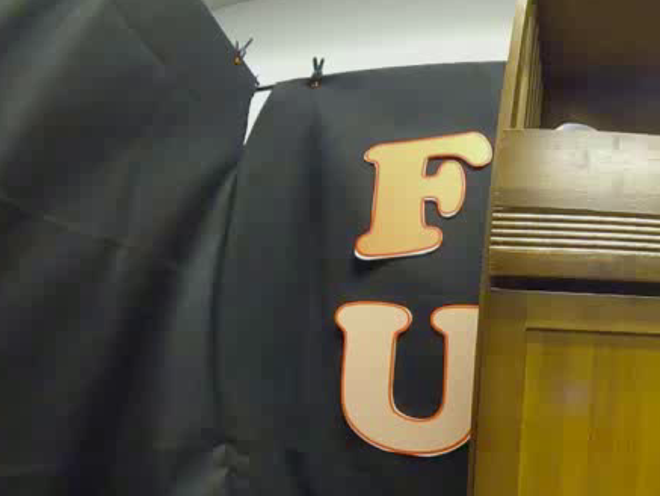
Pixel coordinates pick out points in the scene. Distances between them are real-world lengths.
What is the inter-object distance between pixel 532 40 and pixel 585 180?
0.412 meters

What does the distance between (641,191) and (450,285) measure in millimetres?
608

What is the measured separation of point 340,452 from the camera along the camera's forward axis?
921 millimetres

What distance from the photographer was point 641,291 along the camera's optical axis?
1.007 ft

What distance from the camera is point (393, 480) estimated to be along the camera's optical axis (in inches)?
33.74

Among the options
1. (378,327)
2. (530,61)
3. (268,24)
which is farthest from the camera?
(268,24)

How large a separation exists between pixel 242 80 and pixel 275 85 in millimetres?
163

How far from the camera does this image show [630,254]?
30.9 cm

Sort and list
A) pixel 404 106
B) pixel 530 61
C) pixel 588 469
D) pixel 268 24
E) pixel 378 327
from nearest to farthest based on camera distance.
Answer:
pixel 588 469, pixel 530 61, pixel 378 327, pixel 404 106, pixel 268 24

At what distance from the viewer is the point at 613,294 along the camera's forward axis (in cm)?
31.6

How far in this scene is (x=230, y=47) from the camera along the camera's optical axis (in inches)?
46.32

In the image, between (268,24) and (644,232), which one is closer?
(644,232)

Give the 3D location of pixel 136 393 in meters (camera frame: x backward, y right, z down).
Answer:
(-0.805, -0.376, 0.264)

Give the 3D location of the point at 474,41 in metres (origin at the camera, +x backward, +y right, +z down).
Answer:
(-1.270, 0.352, -0.698)

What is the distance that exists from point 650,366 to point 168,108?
3.294 ft

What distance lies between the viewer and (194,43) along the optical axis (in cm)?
101.8

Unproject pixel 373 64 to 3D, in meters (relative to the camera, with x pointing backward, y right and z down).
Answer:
(-1.338, 0.078, -0.605)

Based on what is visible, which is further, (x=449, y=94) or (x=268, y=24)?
(x=268, y=24)

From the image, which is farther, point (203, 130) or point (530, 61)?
point (203, 130)

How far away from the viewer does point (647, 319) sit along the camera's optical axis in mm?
297

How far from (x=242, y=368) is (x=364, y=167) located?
56.6cm

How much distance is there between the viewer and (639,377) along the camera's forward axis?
0.290m

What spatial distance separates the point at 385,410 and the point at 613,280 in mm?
687
